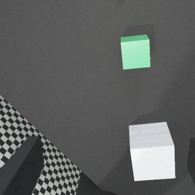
what sideways move puts the gripper in line with the block at (152, 151)? In mm, please.
40 mm to the right
In end-effector terms, how much left/right and up/down until the tool tip points at the cube at (135, 51)? In mm, please.
19 mm to the right / 23 mm up
How much up-down offset separates the block at (152, 151) from the TCP's approach line in the tool frame? In mm, please.
79 mm down
